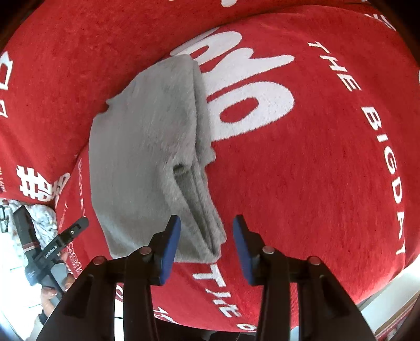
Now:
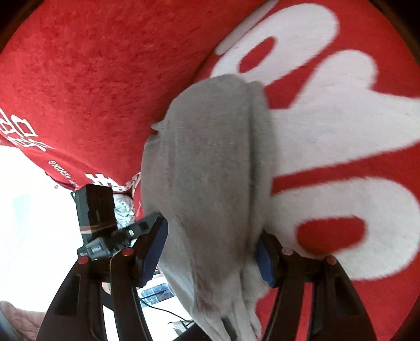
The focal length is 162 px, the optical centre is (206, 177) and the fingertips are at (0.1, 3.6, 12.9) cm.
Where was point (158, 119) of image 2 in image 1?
[115, 94]
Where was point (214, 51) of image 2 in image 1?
[169, 53]
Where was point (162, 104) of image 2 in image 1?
[124, 80]
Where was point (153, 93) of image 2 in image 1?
[125, 68]
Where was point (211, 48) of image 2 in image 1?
[170, 50]
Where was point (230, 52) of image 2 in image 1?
[181, 52]
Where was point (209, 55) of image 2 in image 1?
[165, 54]
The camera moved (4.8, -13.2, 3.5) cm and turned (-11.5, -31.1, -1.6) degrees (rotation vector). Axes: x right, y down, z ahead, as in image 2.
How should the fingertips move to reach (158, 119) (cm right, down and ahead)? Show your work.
Match in image 1: (115, 94)
Lens distortion: too large to triangulate
Depth ≈ 24.9 cm
Right of the camera ≈ -7.9 cm
Down from the camera ≈ -9.7 cm
Offset = (right, down, depth) - fingertips = (-7.9, -9.7, 24.9) - (0.1, 3.6, 12.9) = (-8.0, -13.3, 12.0) cm
Between the fingers? no
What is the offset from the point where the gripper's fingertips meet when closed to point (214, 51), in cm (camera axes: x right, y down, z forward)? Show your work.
Match in image 1: (169, 53)
Lens distortion: too large to triangulate
Depth ≈ 12.8 cm
Right of the camera ≈ 0.9 cm
Down from the camera ≈ -12.9 cm
Offset = (right, down, depth) - fingertips = (0.9, -12.9, 12.8) - (0.1, 3.6, 12.9) = (0.8, -16.5, -0.1) cm
Between the fingers? no
